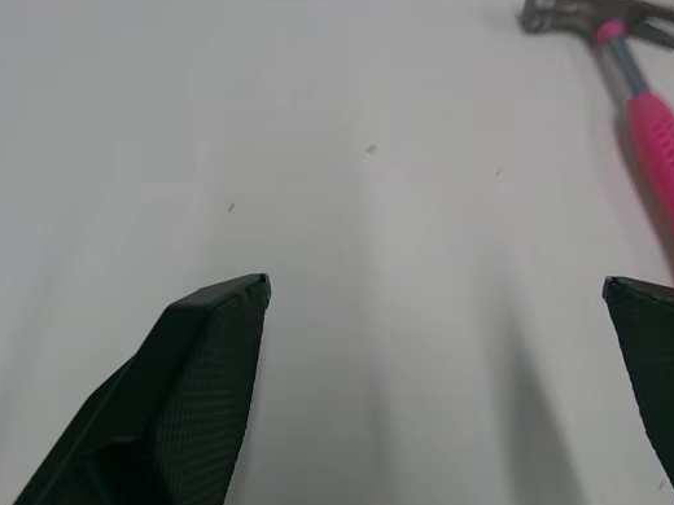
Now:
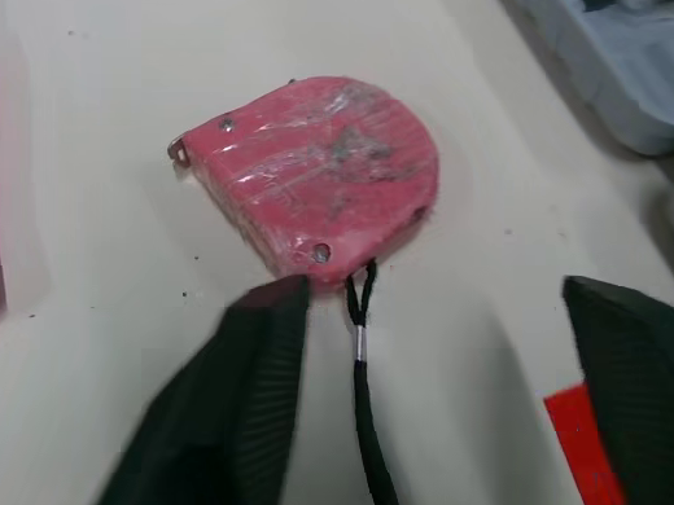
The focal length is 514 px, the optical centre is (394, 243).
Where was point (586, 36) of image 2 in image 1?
out of view
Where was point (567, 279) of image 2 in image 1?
on the gripper
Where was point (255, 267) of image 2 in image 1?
out of view
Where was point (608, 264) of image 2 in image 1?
out of view
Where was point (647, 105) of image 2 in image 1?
out of view
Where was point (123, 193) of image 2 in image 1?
out of view
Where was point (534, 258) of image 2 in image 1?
out of view
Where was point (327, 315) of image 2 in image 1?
out of view
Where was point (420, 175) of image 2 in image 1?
out of view
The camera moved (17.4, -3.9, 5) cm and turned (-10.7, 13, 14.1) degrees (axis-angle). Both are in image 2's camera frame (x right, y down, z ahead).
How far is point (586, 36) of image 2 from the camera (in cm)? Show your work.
Same point in image 1: out of view, so can't triangulate
Depth by eye ~ 15.4 cm
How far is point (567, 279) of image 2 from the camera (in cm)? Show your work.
Same point in image 1: it moves with the camera, so can't triangulate
Depth by eye ~ 10.7 cm
